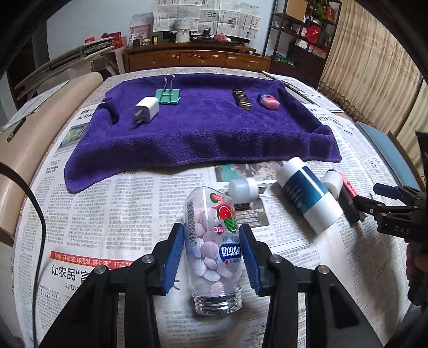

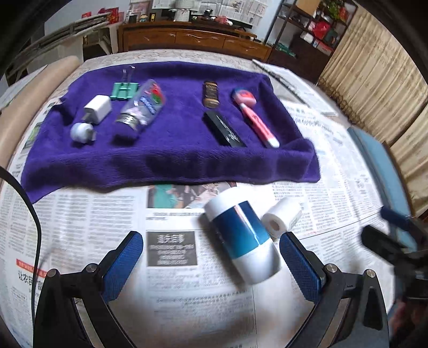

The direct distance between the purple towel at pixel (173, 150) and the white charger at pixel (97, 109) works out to 0.126 m.
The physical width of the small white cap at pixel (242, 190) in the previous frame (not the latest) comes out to 0.027 m.
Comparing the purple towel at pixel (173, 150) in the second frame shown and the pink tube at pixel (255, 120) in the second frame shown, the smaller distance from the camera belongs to the purple towel.
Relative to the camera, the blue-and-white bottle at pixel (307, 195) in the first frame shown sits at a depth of 0.131 m.
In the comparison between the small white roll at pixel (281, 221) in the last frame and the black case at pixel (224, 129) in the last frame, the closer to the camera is the small white roll.
